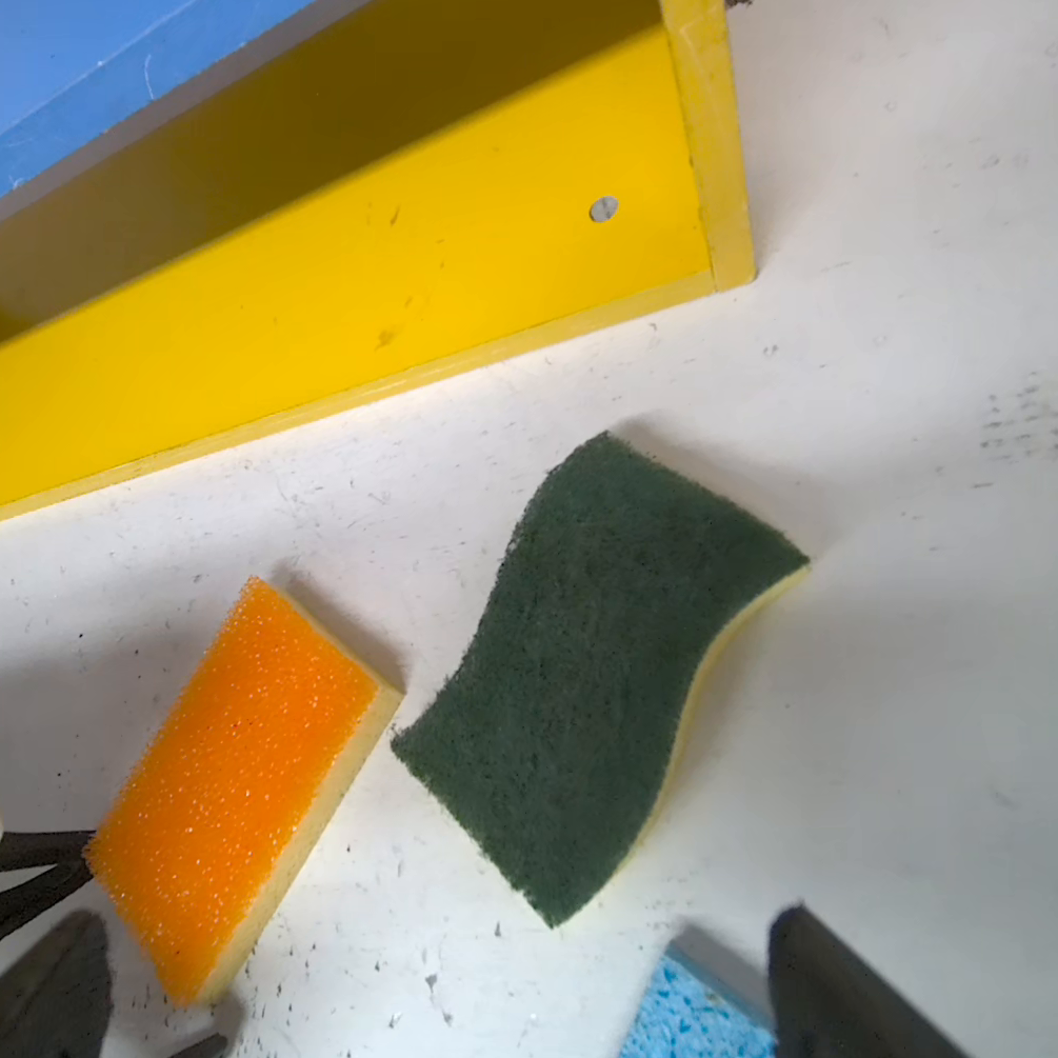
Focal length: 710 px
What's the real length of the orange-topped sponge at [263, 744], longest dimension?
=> It comes to about 11.5 centimeters.
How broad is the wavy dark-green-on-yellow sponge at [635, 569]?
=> About 6.2 centimeters across.
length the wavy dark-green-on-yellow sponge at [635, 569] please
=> It measures roughly 10.9 centimeters.
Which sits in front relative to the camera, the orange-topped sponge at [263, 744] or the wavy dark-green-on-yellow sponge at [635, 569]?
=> The wavy dark-green-on-yellow sponge is closer.
